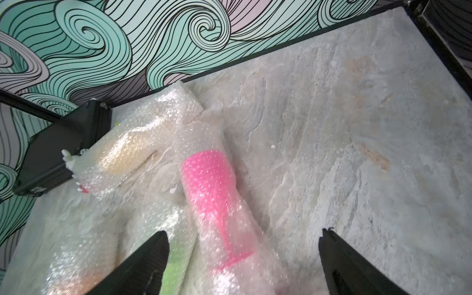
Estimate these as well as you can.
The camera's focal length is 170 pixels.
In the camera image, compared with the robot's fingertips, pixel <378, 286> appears lower.
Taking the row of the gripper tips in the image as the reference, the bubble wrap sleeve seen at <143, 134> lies above it.
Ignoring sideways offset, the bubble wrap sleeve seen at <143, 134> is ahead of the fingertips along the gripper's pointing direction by 0.303 metres.
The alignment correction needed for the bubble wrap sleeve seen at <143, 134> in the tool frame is 0.235 metres to the left and 0.066 metres down.
